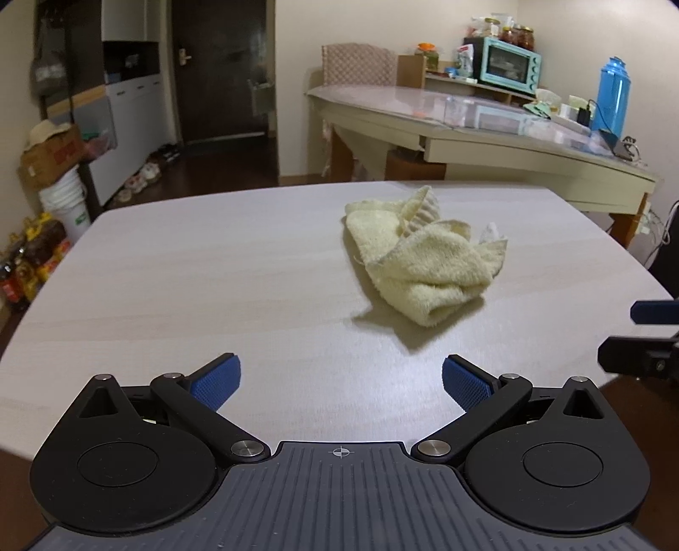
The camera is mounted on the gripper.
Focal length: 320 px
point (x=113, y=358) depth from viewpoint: 19 cm
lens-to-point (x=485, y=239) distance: 31 cm
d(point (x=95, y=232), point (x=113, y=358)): 25 cm
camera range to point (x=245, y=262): 29 cm
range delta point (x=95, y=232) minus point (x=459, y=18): -100 cm
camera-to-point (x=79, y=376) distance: 17 cm
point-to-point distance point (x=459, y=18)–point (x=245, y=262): 206 cm
